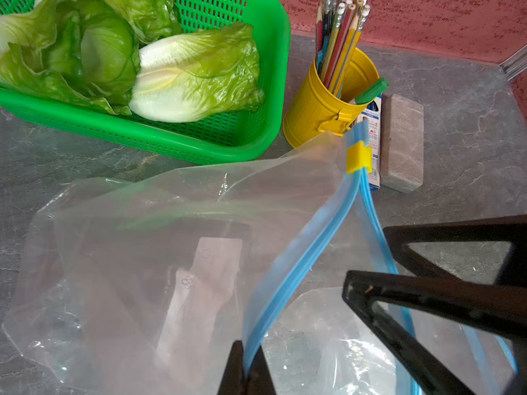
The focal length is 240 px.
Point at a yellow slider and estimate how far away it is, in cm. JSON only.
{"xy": [358, 157], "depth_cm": 11.2}
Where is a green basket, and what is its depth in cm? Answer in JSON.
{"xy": [128, 133], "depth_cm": 24.5}
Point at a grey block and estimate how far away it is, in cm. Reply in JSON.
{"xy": [402, 142], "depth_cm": 40.2}
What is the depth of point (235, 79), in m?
0.297
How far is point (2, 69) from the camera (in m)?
0.237
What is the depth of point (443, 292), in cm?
8.7
